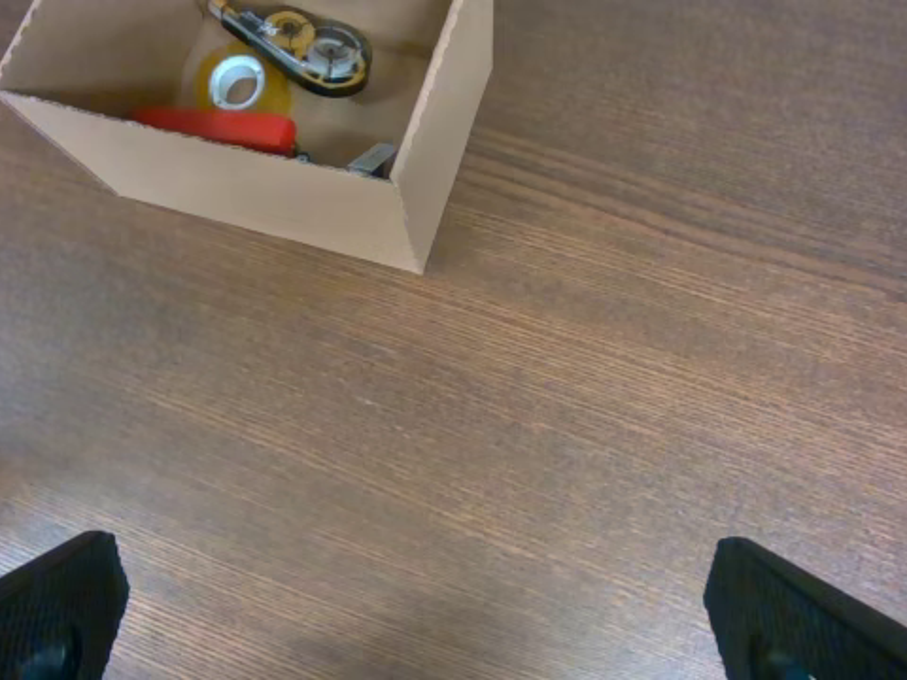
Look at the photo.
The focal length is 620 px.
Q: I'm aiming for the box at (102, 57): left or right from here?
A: Left
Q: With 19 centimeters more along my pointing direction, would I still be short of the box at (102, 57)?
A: Yes
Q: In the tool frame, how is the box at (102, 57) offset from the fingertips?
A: Left 16.8 centimeters, up 7.3 centimeters, forward 28.0 centimeters
